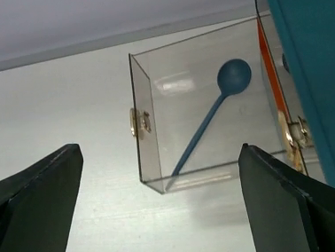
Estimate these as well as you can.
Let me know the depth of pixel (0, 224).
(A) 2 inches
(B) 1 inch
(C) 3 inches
C

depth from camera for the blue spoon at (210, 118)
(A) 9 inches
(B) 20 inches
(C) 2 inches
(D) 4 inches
B

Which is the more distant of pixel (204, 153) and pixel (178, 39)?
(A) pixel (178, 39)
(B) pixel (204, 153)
A

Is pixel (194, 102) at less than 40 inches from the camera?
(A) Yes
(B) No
A

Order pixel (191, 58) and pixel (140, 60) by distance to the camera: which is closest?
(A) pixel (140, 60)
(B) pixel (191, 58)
A

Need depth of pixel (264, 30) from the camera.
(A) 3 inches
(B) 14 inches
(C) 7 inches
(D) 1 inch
B

